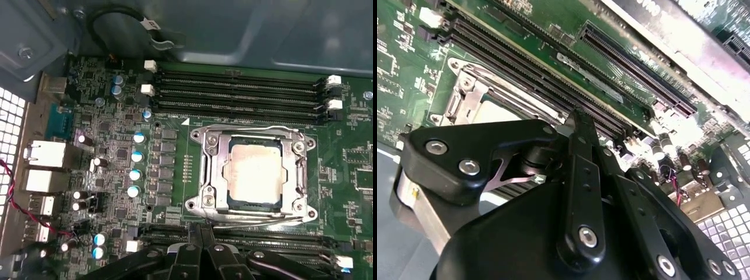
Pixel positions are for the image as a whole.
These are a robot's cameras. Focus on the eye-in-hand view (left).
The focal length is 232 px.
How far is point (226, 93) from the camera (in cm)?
19.3
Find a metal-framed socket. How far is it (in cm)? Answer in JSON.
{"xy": [205, 169], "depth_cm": 18.2}
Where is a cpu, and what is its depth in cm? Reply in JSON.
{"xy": [256, 174], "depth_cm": 17.7}
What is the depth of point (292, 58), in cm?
18.6
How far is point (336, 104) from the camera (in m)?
0.177
